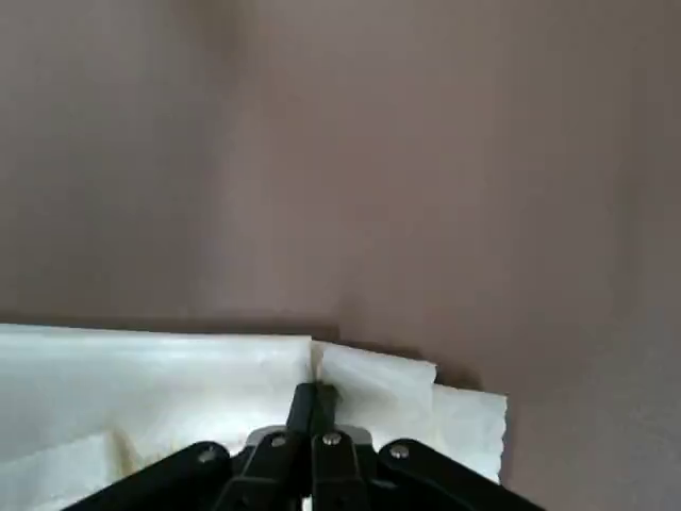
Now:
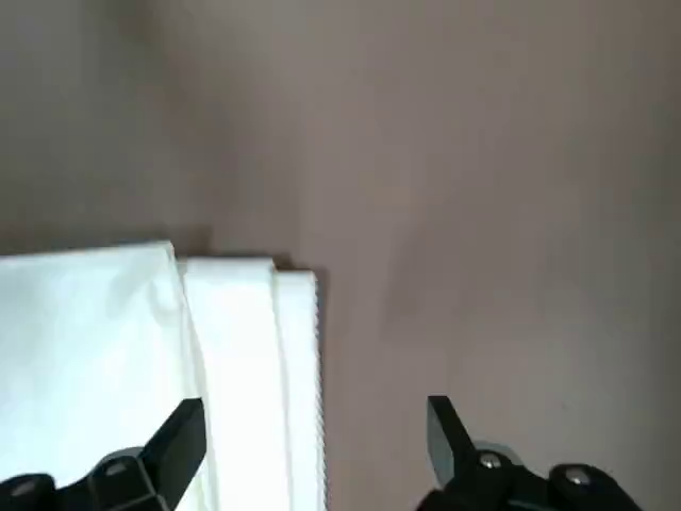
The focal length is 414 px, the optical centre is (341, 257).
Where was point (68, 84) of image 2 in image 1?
[114, 106]
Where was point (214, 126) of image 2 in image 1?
[324, 148]
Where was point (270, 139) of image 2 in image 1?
[412, 162]
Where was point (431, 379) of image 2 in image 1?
out of view
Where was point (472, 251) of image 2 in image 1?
out of view
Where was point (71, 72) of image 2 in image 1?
[119, 90]
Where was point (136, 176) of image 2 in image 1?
[207, 228]
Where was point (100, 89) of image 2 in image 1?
[158, 109]
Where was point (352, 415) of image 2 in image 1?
out of view
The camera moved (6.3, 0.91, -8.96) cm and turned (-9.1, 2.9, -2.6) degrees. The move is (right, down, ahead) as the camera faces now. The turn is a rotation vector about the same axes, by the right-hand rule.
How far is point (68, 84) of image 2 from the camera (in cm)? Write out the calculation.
In image 1: (114, 106)
Lens distortion: small
Without the rotation = (114, 106) rotated by (9.1, -2.9, 2.6) degrees = (76, 8)
Disparity in y = 8 − 84 = -76 px
Pixels from centre = 8 − 257 = -249 px
Depth = (focal length × move down − pixels from centre × move ahead) / disparity = (414 × 0.91 − (-249) × (-8.96)) / (-76) = (376.74 − 2231.04) / (-76) = -1854.3 / (-76) = 24.4 cm
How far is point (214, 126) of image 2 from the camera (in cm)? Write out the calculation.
In image 1: (324, 148)
Lens distortion: small
Without the rotation = (324, 148) rotated by (9.1, -2.9, 2.6) degrees = (308, 72)
Disparity in x = 308 − 214 = 94 px
Pixels from centre = 308 − 341 = -33 px
Depth = (focal length × move right − pixels from centre × move ahead) / disparity = (414 × 6.3 − (-33) × (-8.96)) / 94 = (2608.2 − 295.68) / 94 = 2312.52 / 94 = 24.6 cm
